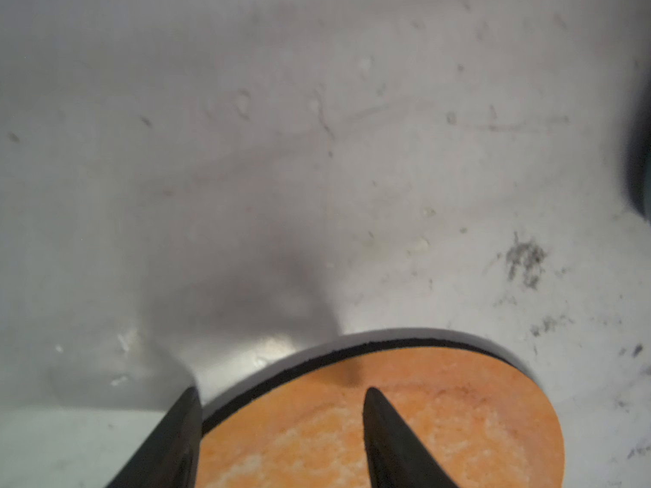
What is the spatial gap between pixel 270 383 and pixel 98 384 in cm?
5.1

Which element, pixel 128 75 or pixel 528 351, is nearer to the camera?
pixel 128 75

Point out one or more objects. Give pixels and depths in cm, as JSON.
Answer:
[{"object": "orange coaster", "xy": [461, 433], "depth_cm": 12.9}, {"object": "bare desk", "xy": [282, 164], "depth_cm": 7.5}]

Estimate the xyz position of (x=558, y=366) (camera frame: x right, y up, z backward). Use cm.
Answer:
(10.5, -5.2, -14.8)

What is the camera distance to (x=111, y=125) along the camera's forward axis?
5.9 centimetres

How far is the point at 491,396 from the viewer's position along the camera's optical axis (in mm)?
127

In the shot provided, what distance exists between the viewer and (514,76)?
0.091 metres

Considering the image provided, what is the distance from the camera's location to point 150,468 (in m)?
0.056

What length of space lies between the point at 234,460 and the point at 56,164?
97 mm

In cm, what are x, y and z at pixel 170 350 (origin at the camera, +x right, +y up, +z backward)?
(-4.6, -2.9, -8.0)

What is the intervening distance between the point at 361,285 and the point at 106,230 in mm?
74

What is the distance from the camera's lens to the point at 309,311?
0.092 m

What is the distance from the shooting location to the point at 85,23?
5.2 cm

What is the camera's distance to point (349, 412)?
105 mm

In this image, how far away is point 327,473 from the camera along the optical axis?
111mm

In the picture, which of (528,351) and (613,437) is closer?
(528,351)

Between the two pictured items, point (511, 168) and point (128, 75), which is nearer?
point (128, 75)

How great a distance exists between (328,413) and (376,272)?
0.161 feet
